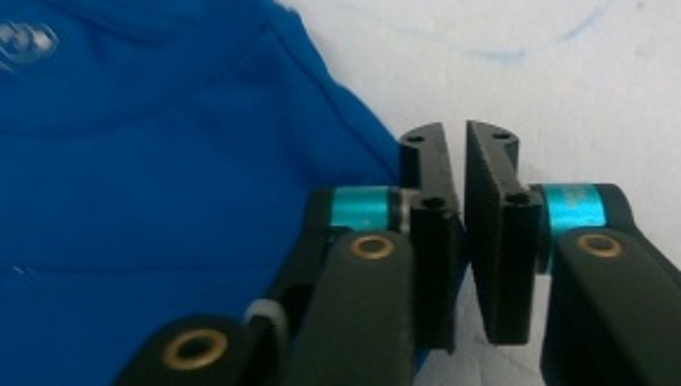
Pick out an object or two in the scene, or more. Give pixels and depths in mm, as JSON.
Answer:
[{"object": "shirt", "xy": [81, 182], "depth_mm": 131}]

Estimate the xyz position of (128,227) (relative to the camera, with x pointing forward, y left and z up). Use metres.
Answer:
(0.125, 0.048, -0.008)

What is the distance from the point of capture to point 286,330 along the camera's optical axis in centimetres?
6.8

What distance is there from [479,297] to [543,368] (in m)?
0.017

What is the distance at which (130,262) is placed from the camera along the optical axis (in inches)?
4.81

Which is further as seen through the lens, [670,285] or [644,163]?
[644,163]

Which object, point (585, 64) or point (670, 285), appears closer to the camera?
point (670, 285)

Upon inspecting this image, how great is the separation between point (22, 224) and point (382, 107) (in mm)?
91

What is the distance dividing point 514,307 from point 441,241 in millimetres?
18

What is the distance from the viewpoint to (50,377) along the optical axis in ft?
0.380

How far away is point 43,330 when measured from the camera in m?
0.120

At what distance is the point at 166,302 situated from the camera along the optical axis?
0.117 m

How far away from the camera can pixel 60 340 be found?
0.389 ft

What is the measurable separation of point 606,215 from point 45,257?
12.1 centimetres

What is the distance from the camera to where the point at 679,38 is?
0.123m

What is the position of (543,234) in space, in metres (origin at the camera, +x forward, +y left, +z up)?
(0.079, -0.032, -0.007)

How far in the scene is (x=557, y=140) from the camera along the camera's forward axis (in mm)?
119

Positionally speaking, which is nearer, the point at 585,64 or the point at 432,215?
the point at 432,215
